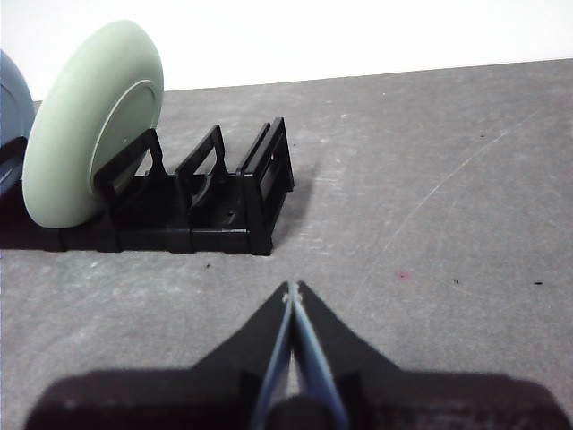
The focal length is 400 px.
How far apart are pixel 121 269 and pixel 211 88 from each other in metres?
0.531

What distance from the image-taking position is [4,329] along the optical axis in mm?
310

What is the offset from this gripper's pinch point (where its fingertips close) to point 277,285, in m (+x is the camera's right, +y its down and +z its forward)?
(-0.013, 0.030, 0.179)

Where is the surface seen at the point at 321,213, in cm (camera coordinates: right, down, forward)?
(2.7, 0.0, 38.7)

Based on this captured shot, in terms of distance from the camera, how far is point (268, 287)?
0.312 meters

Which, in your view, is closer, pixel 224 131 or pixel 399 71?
pixel 224 131

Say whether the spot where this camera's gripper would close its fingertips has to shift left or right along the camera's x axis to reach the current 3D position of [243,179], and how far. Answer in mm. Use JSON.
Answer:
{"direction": "left", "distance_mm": 39}

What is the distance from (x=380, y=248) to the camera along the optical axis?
33.1 centimetres

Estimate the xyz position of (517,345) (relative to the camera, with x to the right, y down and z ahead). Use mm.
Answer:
(134, 79, 242)

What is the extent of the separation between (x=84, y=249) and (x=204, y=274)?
137 millimetres

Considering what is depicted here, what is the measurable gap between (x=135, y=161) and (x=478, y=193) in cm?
33.0

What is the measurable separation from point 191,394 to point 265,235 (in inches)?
11.13

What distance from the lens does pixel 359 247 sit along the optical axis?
33.6 centimetres

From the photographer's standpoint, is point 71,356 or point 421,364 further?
point 71,356

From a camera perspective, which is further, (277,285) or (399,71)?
(399,71)

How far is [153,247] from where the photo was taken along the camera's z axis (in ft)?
1.211

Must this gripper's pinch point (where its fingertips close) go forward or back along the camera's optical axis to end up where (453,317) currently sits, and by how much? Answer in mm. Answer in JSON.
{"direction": "forward", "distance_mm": 130}

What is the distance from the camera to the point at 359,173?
0.439 m

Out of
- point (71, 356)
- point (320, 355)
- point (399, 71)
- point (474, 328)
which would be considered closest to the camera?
point (320, 355)

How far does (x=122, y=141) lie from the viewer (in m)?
0.366

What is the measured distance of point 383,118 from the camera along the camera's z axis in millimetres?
556

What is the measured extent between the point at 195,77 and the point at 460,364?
2.411 ft

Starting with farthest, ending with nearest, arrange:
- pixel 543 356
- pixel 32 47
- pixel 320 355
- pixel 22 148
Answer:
1. pixel 32 47
2. pixel 22 148
3. pixel 543 356
4. pixel 320 355

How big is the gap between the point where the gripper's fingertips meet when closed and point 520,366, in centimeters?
17.2

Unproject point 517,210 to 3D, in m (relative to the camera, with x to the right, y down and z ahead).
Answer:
(0.191, -0.002, 0.347)

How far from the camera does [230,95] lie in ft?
2.444

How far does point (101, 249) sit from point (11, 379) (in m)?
0.135
